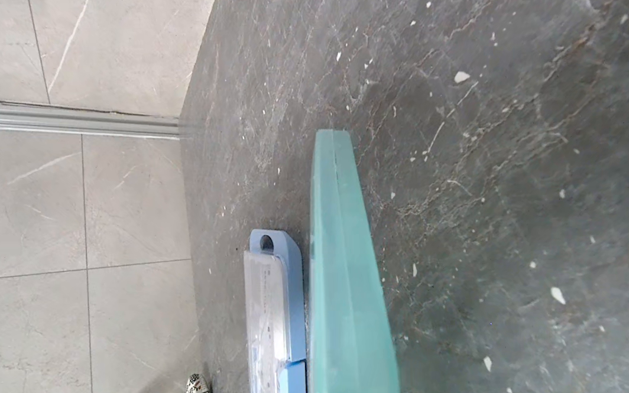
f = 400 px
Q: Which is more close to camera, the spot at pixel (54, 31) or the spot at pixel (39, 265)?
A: spot at pixel (54, 31)
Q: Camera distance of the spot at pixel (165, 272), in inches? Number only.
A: 33.6
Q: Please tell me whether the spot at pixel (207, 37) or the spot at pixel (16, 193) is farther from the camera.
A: spot at pixel (16, 193)
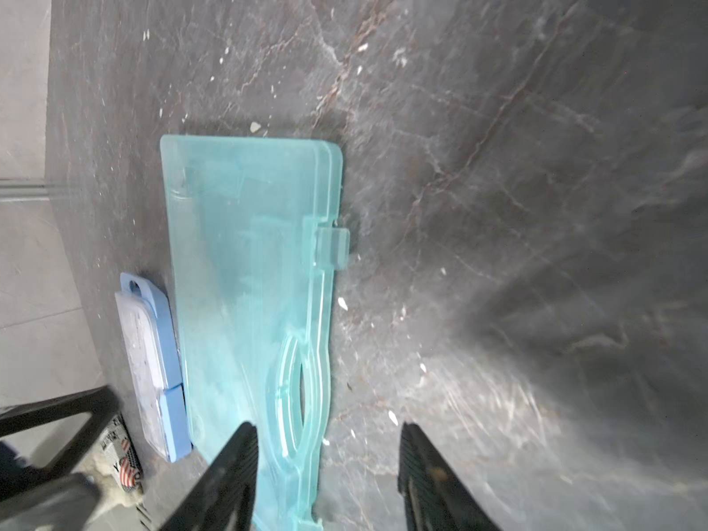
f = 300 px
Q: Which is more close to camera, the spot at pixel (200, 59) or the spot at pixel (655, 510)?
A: spot at pixel (655, 510)
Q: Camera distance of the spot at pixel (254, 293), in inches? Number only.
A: 7.5
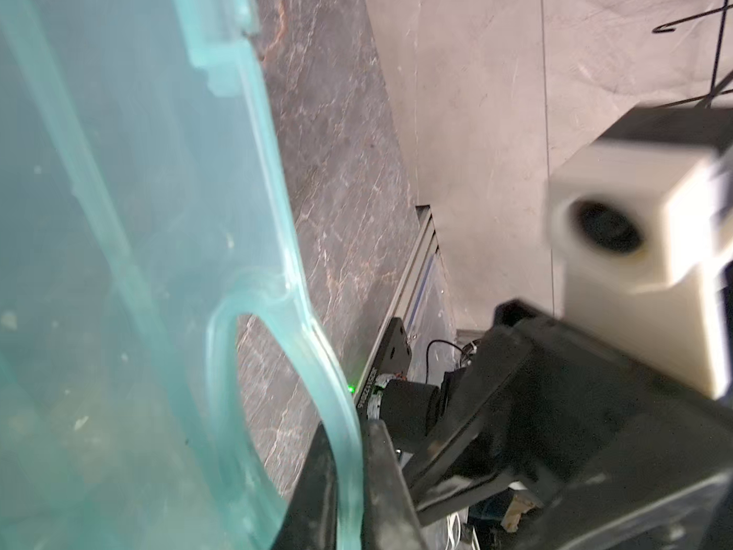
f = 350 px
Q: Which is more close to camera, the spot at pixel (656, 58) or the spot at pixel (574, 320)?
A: spot at pixel (574, 320)
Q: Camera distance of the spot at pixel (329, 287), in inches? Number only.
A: 12.1
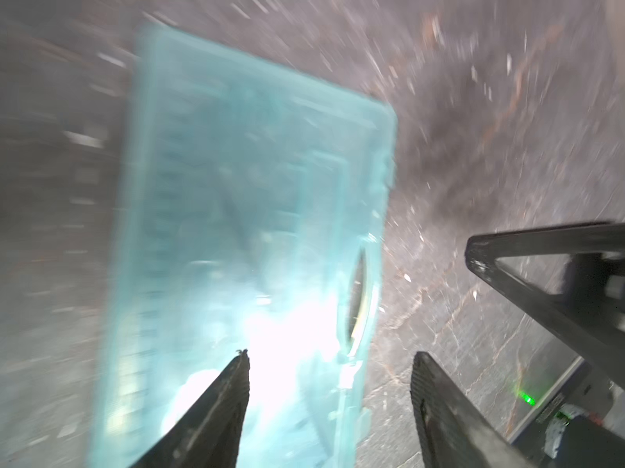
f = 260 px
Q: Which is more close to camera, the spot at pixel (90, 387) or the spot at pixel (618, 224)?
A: spot at pixel (618, 224)
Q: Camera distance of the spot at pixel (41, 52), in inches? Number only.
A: 5.3
